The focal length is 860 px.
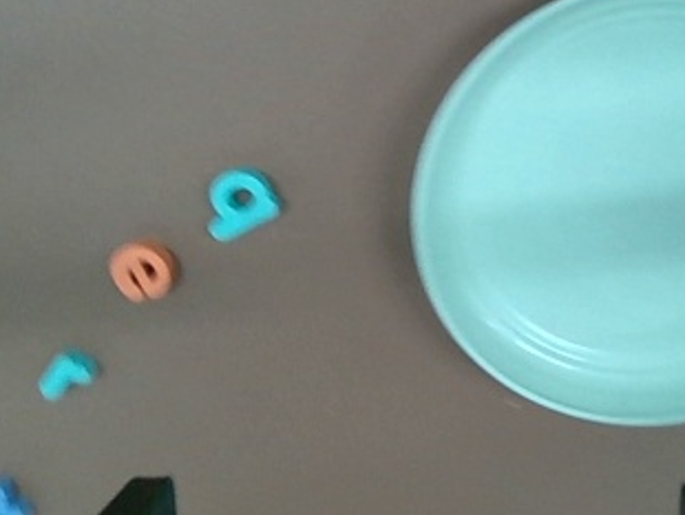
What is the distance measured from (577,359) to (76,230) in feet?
0.758

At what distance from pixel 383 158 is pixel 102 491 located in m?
0.235

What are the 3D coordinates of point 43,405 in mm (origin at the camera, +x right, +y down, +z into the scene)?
(-142, 71, 451)

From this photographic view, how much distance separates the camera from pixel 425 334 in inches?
15.81

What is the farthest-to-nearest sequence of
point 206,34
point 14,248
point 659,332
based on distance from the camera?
point 14,248 → point 659,332 → point 206,34

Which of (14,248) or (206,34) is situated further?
(14,248)

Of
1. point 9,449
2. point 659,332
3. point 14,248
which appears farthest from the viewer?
point 9,449

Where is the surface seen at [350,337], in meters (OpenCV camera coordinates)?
(0.005, 0.037, 0.408)

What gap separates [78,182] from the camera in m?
0.392

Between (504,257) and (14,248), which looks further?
(14,248)

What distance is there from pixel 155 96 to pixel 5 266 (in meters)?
0.112

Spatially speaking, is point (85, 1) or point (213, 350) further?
point (213, 350)

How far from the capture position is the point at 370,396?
0.422 meters

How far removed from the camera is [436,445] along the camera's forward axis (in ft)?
1.410

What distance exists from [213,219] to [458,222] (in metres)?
0.109

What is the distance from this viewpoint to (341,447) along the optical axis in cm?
43.7

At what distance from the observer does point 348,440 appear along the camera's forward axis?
1.429ft

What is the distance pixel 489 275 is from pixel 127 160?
0.163 meters

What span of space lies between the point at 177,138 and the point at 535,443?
0.222m

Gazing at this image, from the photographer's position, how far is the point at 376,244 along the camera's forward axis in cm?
38.4

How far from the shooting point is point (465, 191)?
35.2 cm

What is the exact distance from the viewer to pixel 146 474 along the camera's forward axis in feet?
1.513

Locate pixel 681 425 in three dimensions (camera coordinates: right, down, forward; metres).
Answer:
(0.166, 0.083, 0.404)
